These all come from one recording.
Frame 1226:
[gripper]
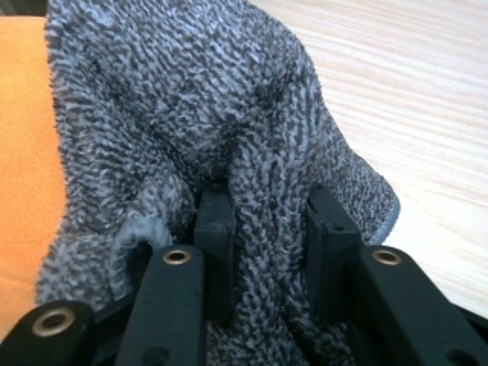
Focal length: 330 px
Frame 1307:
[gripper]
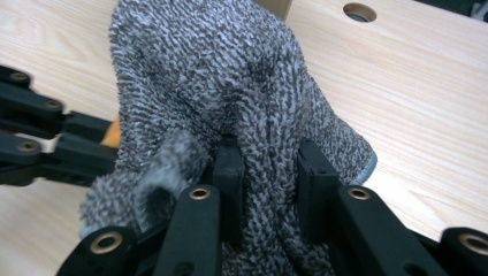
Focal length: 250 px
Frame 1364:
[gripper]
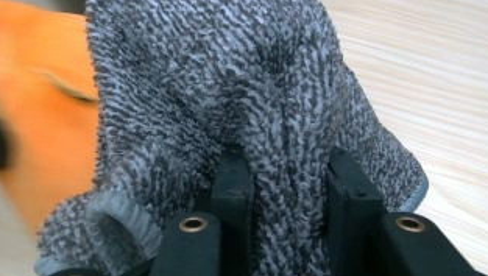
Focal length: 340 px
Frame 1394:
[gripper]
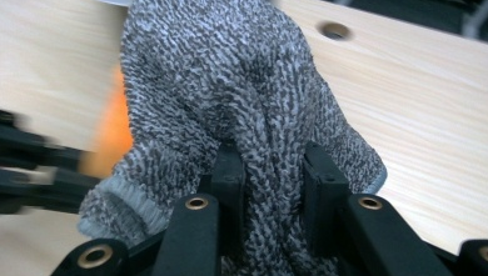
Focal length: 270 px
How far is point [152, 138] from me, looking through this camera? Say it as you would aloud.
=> Nine centimetres
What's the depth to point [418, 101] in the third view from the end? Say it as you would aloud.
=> Twenty-eight centimetres
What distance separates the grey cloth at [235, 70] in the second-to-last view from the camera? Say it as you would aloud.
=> Eight centimetres
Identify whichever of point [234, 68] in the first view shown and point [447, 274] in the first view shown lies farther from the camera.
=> Point [447, 274] in the first view shown
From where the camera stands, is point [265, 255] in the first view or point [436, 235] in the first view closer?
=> Point [265, 255] in the first view
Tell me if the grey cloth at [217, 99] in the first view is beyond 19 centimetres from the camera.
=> No
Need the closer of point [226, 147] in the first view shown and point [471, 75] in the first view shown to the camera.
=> Point [226, 147] in the first view shown
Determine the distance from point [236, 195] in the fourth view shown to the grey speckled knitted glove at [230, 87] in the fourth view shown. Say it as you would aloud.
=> Three centimetres
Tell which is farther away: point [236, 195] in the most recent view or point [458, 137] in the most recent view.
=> Point [458, 137] in the most recent view
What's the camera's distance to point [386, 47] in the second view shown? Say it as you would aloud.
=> Thirty-three centimetres
